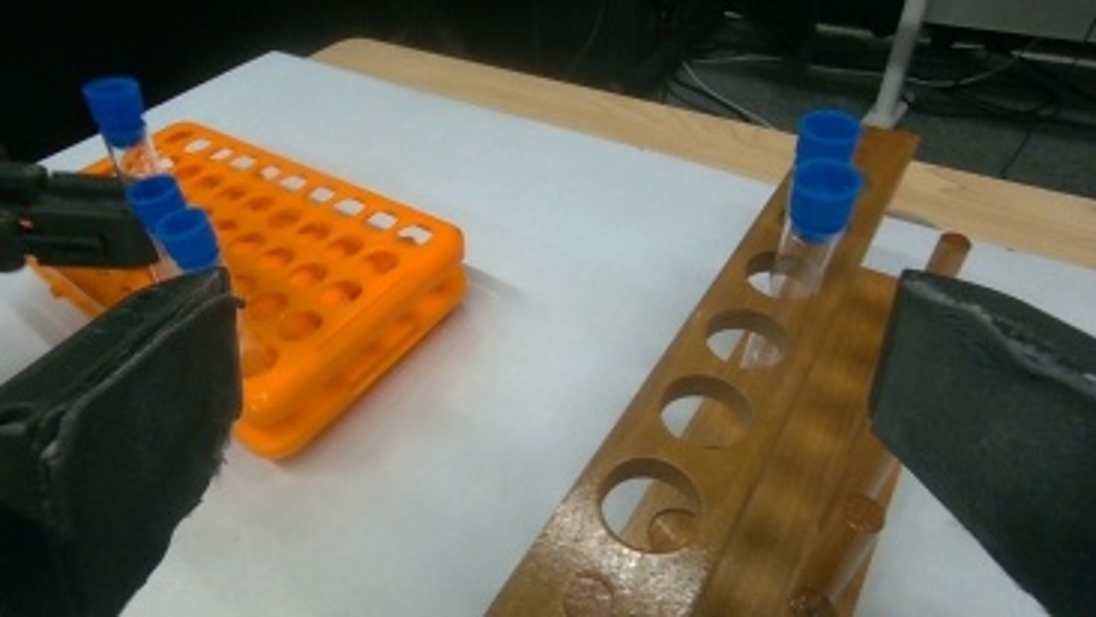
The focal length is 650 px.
Input: Someone named the side of the blue-capped test tube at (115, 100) that the blue cap at (824, 178) is on and got it wrong. Which side did they name, right or left?
Output: left
Input: Tracing a straight line with your finger from the blue cap at (824, 178) toward the blue-capped test tube, do you move left or right?
Output: left
